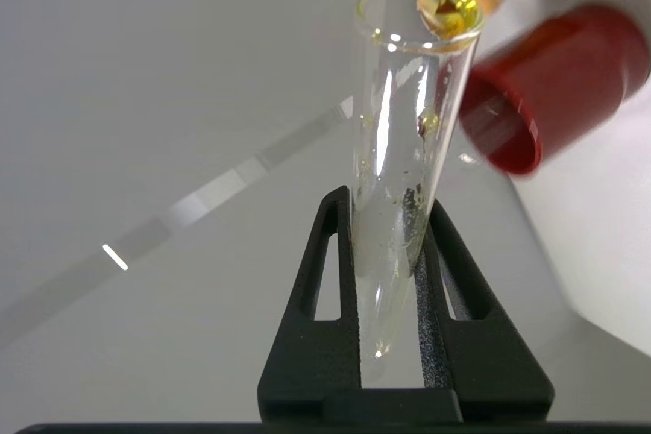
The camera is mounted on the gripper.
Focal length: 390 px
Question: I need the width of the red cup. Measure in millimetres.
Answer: around 69 millimetres

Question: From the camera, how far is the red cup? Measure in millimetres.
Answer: around 214 millimetres

